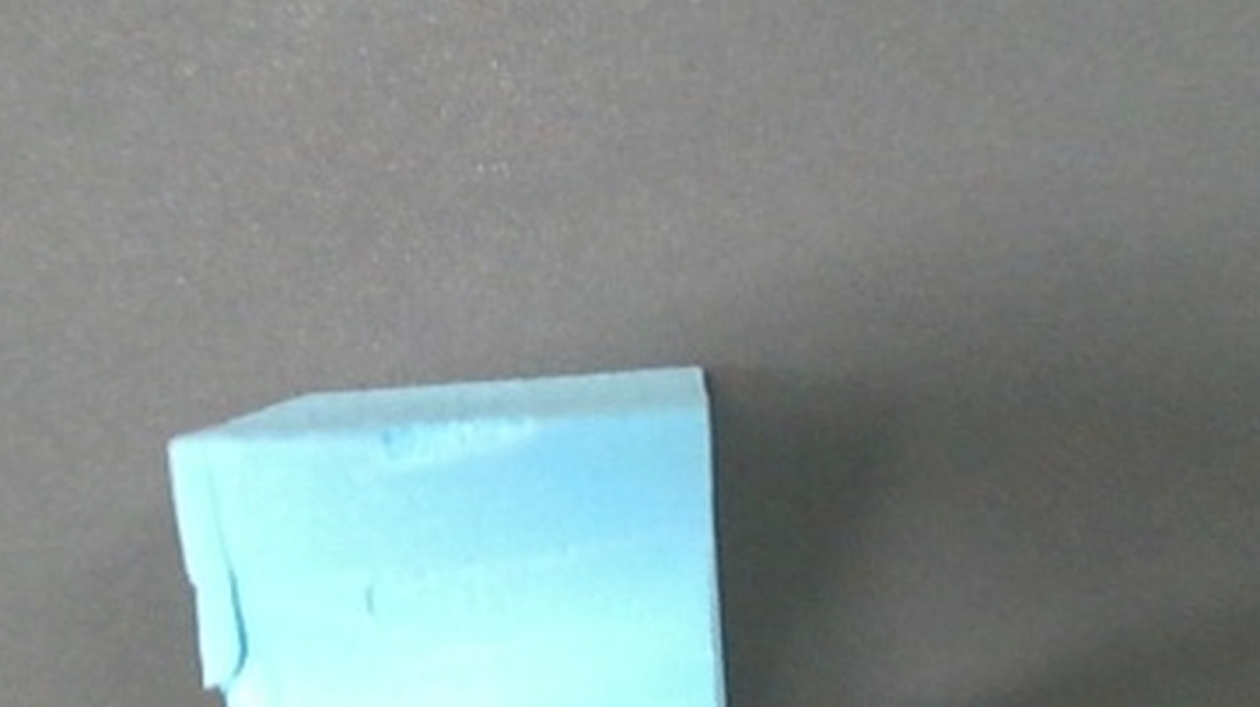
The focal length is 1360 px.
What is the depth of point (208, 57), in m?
0.19
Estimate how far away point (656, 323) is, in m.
0.19
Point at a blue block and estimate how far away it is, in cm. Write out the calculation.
Position in the image: (460, 579)
Edges: (226, 694), (718, 665)
Size in pixels = sqrt((718 - 226)^2 + (694 - 665)^2) = 493 px
Actual size ≈ 5.2 cm
Distance = focal length * actual size / size in pixels = 1360 * 5.2 / 493 = 14.3 cm
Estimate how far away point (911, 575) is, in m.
0.20
